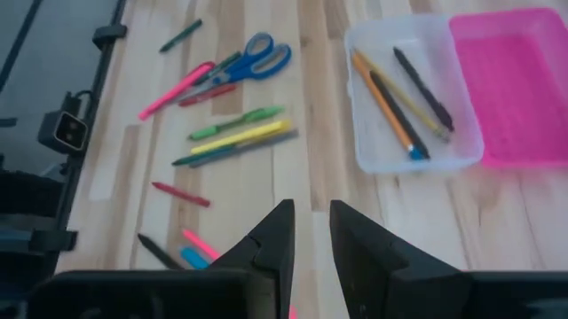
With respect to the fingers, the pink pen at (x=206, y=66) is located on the left.
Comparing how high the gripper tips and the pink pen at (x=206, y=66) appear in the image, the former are lower.
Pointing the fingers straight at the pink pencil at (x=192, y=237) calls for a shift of 4.7 inches left and 5.8 inches down.
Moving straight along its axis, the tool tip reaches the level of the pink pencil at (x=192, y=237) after 7.5 inches.
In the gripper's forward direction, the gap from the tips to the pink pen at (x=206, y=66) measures 14.2 inches.
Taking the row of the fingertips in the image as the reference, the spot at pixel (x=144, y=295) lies below it.
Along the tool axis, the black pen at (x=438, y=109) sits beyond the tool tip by 10.1 inches.
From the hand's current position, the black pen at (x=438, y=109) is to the right.
